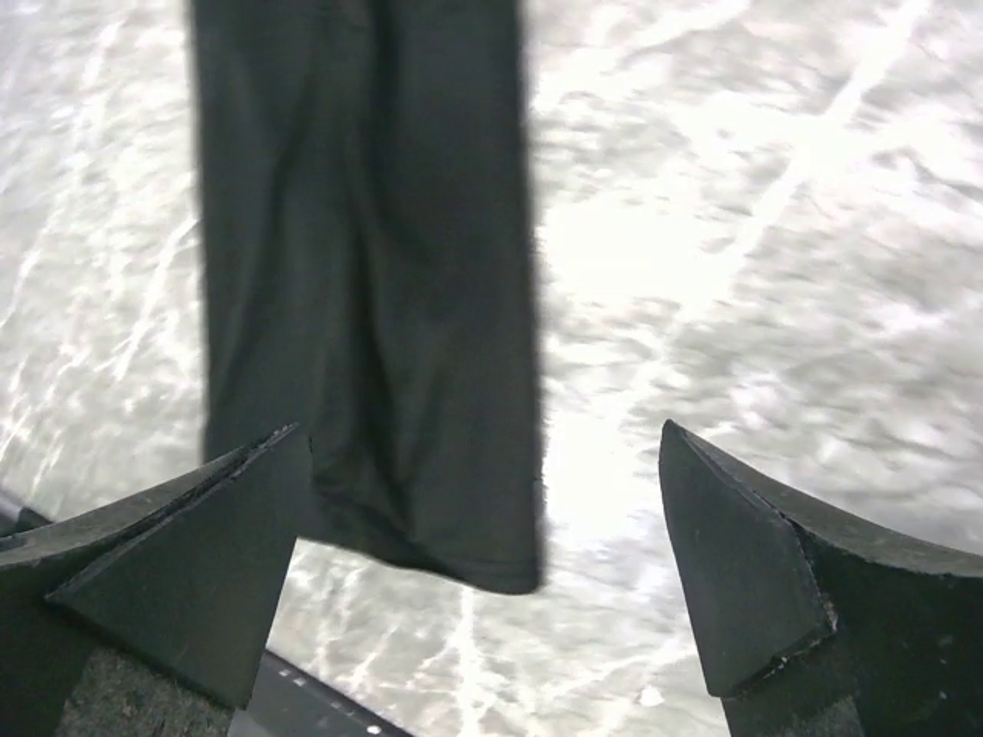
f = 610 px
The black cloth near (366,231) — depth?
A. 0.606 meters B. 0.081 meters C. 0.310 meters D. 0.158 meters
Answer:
C
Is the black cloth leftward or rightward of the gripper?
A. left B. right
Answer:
A
